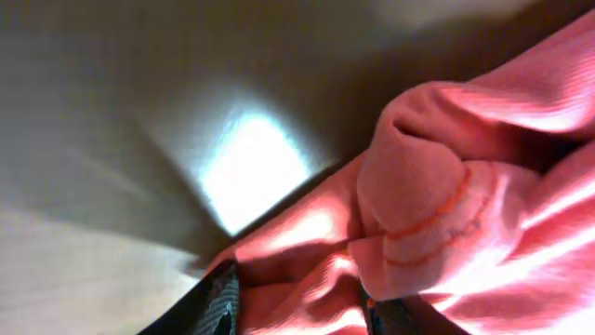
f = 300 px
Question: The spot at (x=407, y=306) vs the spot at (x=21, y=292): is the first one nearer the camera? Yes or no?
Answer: yes

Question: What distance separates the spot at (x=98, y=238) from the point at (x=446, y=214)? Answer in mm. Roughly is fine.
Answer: 90 millimetres

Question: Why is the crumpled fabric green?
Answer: The crumpled fabric isn't green; it's a pinkish red.

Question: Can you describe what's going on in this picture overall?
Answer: A bunched-up piece of pinkish-red fabric lies across the right and lower part of the view, with the dark tips of what look like gripper fingers at the bottom edge. Behind it is a dark, blurry surface with a bright patch of light on it. The whole picture is rather soft and out of focus.

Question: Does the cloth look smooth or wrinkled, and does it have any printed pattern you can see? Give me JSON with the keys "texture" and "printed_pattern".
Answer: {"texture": "wrinkled", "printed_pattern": "none visible"}

